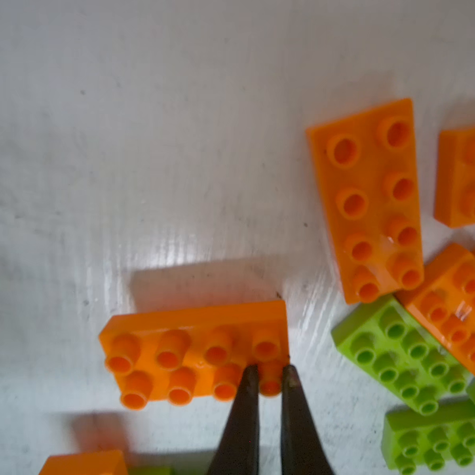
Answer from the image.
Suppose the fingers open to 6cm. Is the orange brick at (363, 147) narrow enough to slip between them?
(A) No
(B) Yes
B
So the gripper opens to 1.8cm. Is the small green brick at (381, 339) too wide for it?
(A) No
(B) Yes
B
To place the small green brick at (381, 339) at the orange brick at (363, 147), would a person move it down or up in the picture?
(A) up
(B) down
A
